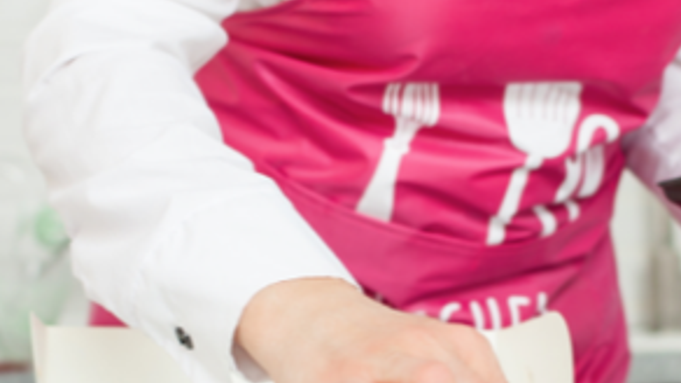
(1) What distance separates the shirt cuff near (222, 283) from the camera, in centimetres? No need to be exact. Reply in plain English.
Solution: I'd estimate 88 centimeters.
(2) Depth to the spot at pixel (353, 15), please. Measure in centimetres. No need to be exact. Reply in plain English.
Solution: Depth: 112 centimeters.
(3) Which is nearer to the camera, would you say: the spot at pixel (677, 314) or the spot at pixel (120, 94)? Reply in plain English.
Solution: Closer: the spot at pixel (120, 94)
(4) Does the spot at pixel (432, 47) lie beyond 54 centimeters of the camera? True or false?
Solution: true
